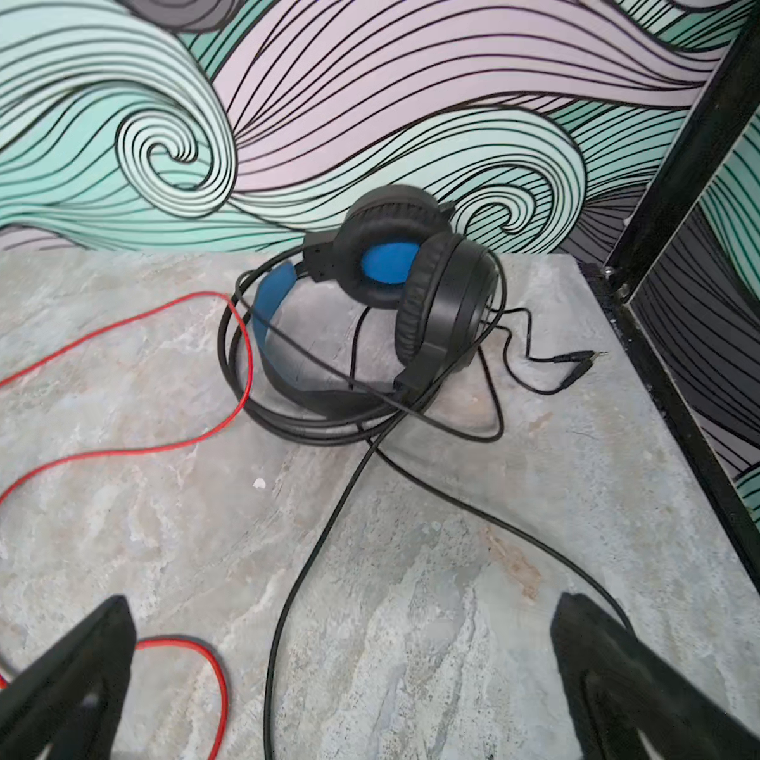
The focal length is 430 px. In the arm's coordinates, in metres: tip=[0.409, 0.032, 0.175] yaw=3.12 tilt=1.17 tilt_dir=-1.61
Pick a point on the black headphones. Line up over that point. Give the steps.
Black headphones: pixel (396, 257)
Going straight down, the gripper lands at: (326, 702)
Gap right in the image ~ 0.053 m
Gap up in the image ~ 0.274 m
Image right, in the arm's axes = (cos(yaw), sin(yaw)) = (cos(3.12), sin(3.12)) = (-1.000, 0.022)
Image up, in the arm's axes = (-sin(yaw), cos(yaw)) = (-0.022, -1.000)
Move = gap right * image right + gap up * image up = 0.053 * (-1.000, 0.022) + 0.274 * (-0.022, -1.000) = (-0.059, -0.273) m
Target = tip + move = (0.409, 0.032) + (-0.059, -0.273) = (0.350, -0.241) m
Length of the move = sqrt((-0.059)**2 + (-0.273)**2) = 0.279 m
Lined up already (within 0.02 m)? 0.279 >= 0.02, so no
